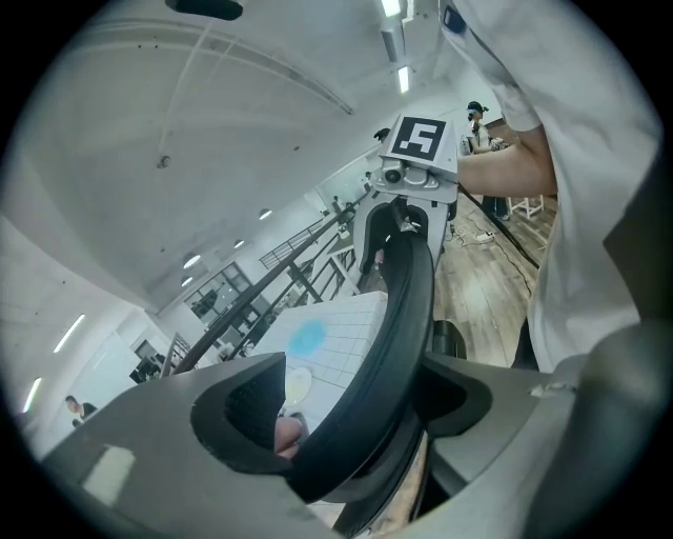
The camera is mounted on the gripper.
what depth is the spot at pixel (330, 325) at
A) 50.5 cm
B) 74.9 cm
Answer: B
what depth is the spot at pixel (199, 348) at
A) 41.9 cm
B) 83.9 cm
C) 20.9 cm
Answer: B
How far does the spot at pixel (223, 147) lie from the point of view of this shot?
A) 141.9 cm
B) 222.7 cm
Answer: B
From where the camera stands, is the spot at pixel (360, 322) or the spot at pixel (465, 285) closer?
A) the spot at pixel (465, 285)
B) the spot at pixel (360, 322)
Answer: B
Of the two, the spot at pixel (260, 302) and the spot at pixel (352, 377), which one is farther back?
A) the spot at pixel (260, 302)
B) the spot at pixel (352, 377)
Answer: A
Now find how far the spot at pixel (199, 348) is from the spot at pixel (260, 302).
A) 620.0 cm
B) 396.1 cm
Answer: A
Any idea how far the spot at pixel (223, 147) is from the spot at pixel (360, 322)?
A) 235.5 cm
B) 384.1 cm
Answer: B
